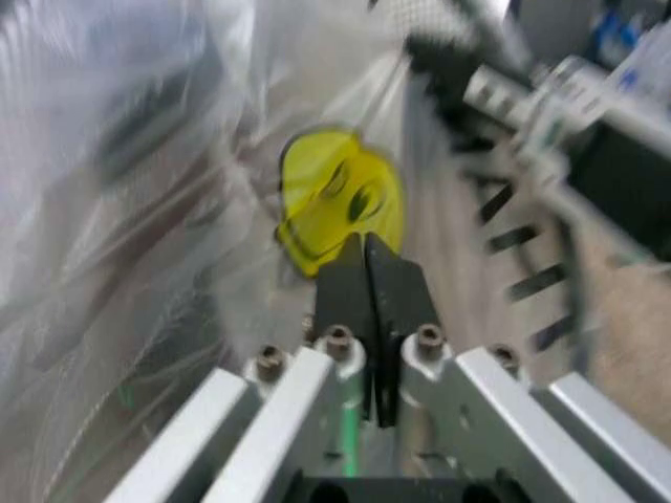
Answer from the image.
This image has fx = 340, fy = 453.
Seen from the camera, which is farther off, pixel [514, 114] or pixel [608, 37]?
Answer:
In this photo, of pixel [514, 114] and pixel [608, 37], the more distant one is pixel [608, 37].
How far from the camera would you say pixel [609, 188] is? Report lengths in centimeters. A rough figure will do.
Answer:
Measured from the camera, pixel [609, 188] is 13cm away.
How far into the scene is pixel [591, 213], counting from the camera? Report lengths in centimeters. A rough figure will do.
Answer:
From the viewpoint of this photo, pixel [591, 213] is 14cm away.
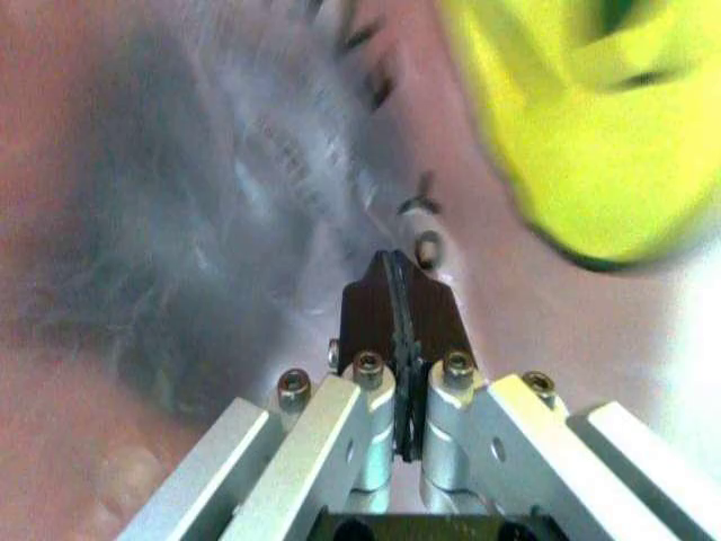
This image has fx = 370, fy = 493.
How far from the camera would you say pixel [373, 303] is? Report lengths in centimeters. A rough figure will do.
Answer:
Measured from the camera, pixel [373, 303] is 11cm away.
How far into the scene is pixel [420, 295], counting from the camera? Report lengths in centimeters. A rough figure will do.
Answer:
From the viewpoint of this photo, pixel [420, 295] is 12cm away.
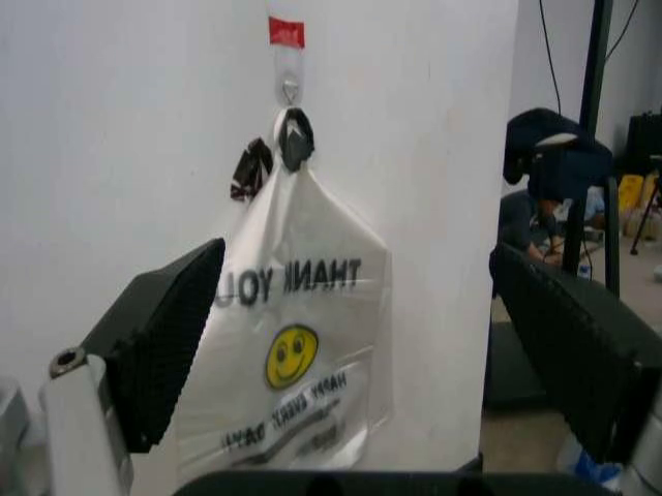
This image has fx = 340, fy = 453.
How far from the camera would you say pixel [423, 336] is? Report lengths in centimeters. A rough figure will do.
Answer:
Measured from the camera, pixel [423, 336] is 66cm away.
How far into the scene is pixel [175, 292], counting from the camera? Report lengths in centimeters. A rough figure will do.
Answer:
From the viewpoint of this photo, pixel [175, 292] is 9cm away.
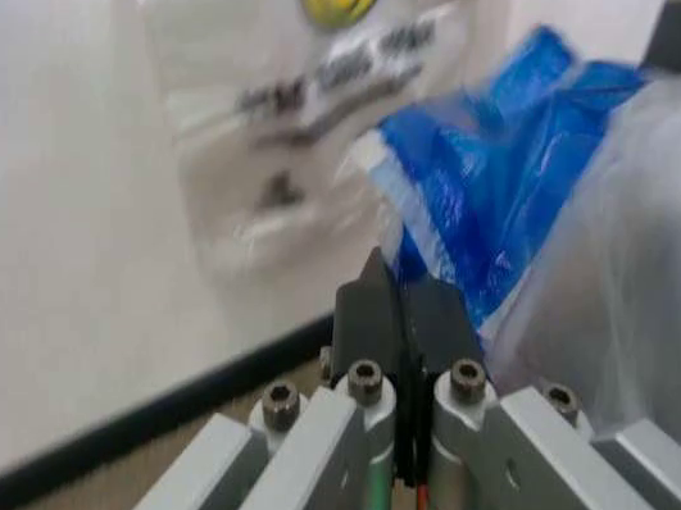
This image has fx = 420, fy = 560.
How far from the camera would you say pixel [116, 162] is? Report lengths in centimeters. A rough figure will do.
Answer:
Measured from the camera, pixel [116, 162] is 36cm away.
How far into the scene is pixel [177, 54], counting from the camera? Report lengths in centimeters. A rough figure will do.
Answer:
From the viewpoint of this photo, pixel [177, 54] is 29cm away.
